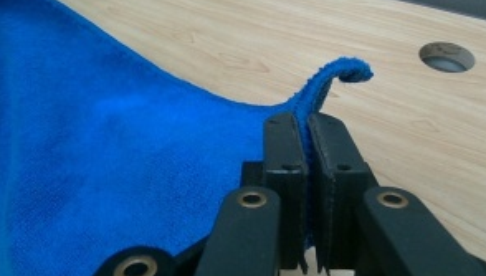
Of the two, the spot at [68, 14] and the spot at [271, 195], the one nearest the camera is the spot at [271, 195].
From the lens, the spot at [49, 176] is about 17.7 centimetres away.
Measured from the camera, the spot at [268, 160] is 8.1 centimetres away.
A straight line from the spot at [22, 208] to the spot at [68, 14] would be 12.3 centimetres long.
In the real scene, the spot at [268, 160] and the spot at [49, 176] are separated by 13.7 centimetres, point to point.
The spot at [96, 225] appears at a camera distance of 14.8 centimetres.
